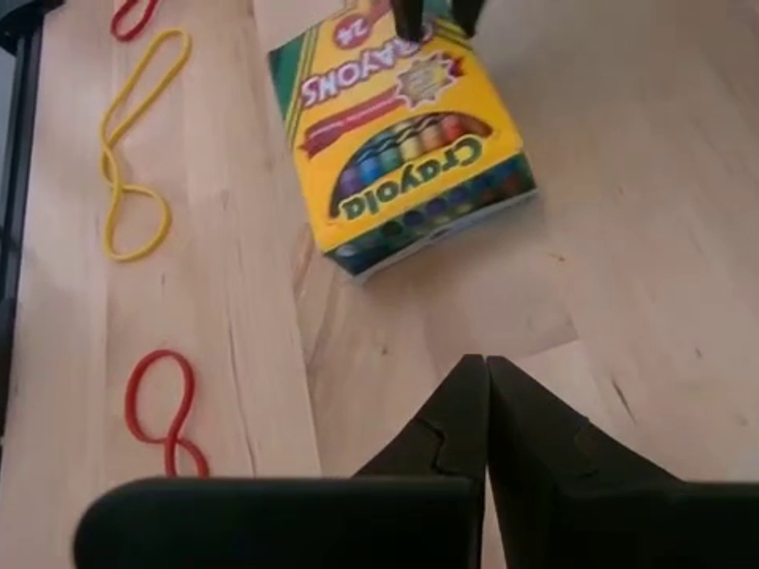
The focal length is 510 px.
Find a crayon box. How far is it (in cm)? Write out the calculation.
Position in the image: (408, 135)
Edge pixels: (296, 169), (486, 76)
Apparent span = sqrt((486 - 296)^2 + (169 - 76)^2) = 212 px
Actual span: about 7.1 cm
Distance = focal length * actual span / apparent span = 510 * 7.1 / 212 = 17.1 cm
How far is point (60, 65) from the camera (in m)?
0.30
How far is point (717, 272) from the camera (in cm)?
14.7
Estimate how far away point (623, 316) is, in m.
0.15
